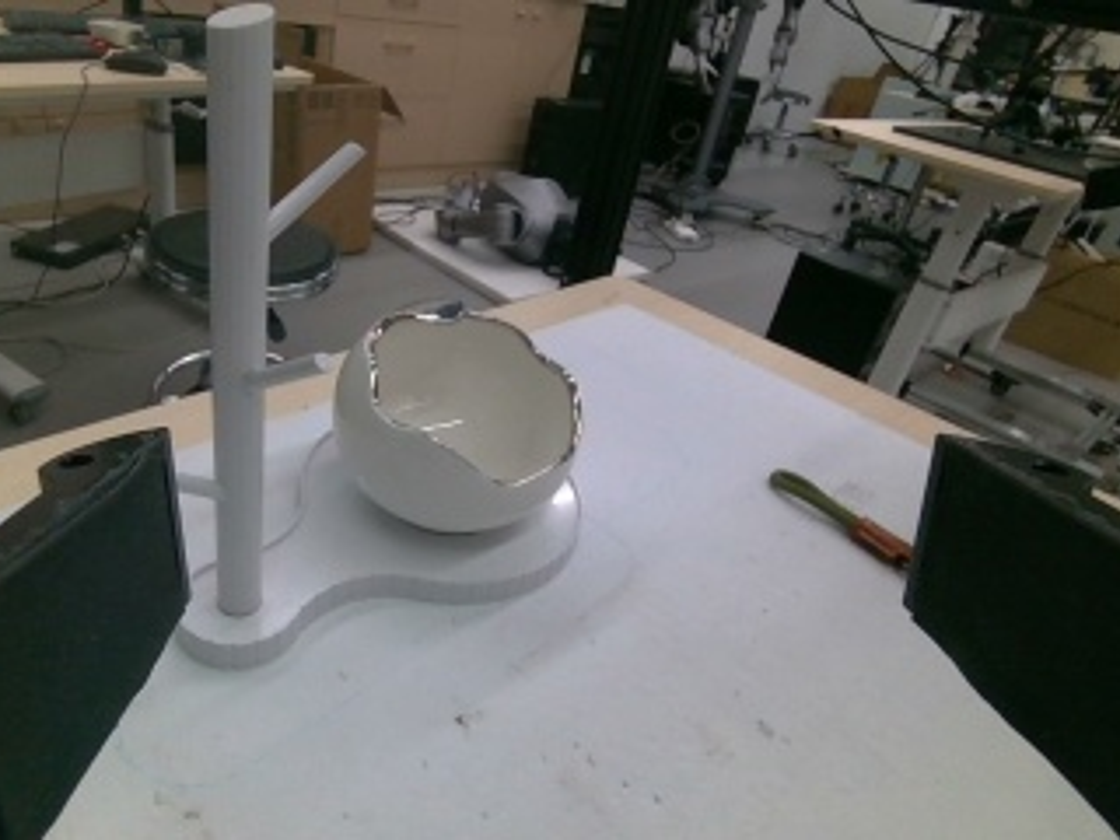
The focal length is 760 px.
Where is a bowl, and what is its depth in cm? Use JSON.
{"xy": [463, 421], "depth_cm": 45.2}
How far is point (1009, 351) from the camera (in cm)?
263.5
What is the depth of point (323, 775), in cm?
30.6
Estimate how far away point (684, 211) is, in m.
3.557
